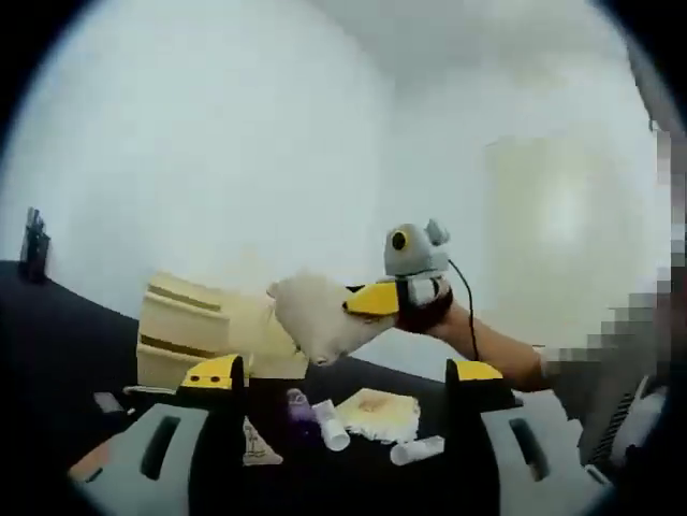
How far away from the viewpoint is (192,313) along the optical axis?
241 millimetres

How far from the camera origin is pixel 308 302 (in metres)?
0.174

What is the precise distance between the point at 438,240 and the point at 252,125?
0.656 metres

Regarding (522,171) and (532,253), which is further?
(522,171)

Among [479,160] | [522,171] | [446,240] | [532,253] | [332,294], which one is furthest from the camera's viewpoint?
[479,160]

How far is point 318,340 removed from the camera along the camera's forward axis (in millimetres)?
148

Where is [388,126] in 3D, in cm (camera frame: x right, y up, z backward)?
(21.7, 71.8, -107.7)

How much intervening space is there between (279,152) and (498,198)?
753 millimetres

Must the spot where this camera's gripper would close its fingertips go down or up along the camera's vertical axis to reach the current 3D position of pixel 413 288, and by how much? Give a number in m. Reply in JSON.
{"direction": "up", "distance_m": 0.023}

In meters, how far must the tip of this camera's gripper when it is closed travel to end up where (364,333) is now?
0.052

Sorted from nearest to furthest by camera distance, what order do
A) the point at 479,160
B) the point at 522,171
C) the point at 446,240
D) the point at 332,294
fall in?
the point at 332,294 → the point at 446,240 → the point at 522,171 → the point at 479,160

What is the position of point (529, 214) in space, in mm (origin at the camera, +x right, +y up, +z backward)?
(587, 142, -552)

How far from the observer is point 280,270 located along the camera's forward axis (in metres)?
0.672

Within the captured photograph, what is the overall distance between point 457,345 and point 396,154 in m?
0.965

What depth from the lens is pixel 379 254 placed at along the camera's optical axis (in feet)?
3.023

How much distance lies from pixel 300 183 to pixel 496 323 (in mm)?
762

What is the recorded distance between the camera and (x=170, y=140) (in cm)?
40.6

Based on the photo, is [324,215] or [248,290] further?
[324,215]

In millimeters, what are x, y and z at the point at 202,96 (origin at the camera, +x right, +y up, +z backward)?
(-439, 488, -446)

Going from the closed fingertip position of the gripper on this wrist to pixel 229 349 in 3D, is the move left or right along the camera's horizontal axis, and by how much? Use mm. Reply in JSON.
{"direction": "left", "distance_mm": 203}

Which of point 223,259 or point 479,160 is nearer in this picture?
point 223,259

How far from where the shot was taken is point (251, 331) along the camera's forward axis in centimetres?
44.7

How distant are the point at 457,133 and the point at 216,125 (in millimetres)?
931

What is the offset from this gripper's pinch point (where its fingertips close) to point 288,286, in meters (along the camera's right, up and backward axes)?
(-0.049, 0.027, -0.066)

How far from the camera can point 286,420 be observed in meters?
0.219

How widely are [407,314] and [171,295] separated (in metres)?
0.342

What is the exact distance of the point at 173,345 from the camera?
21.6 centimetres
